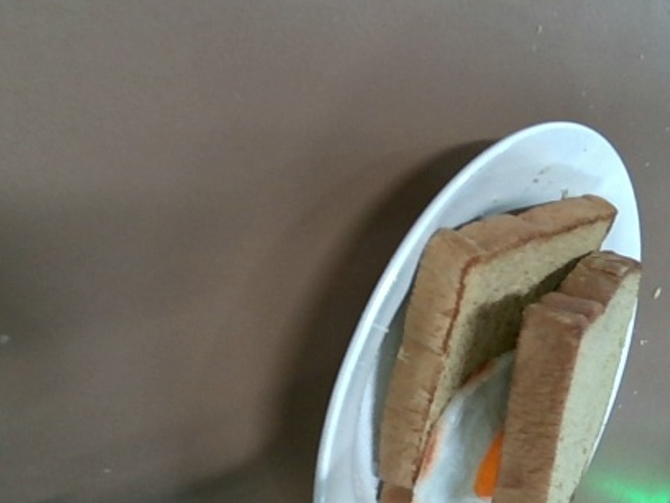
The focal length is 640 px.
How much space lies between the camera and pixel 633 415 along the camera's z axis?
1.586 ft

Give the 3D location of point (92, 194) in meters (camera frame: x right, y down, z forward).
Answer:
(-0.058, -0.013, 0.153)

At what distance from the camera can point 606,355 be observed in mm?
246

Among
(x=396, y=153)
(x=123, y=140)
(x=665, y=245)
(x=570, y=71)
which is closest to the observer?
(x=123, y=140)

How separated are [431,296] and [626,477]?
41.8 centimetres

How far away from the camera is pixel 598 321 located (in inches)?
8.53

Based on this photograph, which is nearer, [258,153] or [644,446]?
[258,153]

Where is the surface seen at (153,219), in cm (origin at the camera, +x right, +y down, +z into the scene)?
(-4.7, -0.8, 16.6)

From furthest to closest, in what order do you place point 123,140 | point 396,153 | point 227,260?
point 396,153
point 227,260
point 123,140

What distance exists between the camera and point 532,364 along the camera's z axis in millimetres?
207

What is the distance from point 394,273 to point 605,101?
0.207 meters

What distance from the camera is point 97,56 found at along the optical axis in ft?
0.487

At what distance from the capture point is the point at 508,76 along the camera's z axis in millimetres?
265

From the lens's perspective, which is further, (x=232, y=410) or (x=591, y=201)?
(x=591, y=201)

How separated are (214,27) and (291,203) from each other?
55 millimetres

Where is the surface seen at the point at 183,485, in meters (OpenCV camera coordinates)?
(-0.046, 0.071, 0.188)

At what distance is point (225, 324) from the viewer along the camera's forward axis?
0.188 metres

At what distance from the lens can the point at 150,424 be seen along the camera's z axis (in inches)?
6.95

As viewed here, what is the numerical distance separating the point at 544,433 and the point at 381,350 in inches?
2.40

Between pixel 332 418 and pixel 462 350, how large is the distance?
5.6cm

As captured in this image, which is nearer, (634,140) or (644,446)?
(634,140)

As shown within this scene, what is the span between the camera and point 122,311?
164 mm

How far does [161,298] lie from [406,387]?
8.5 centimetres
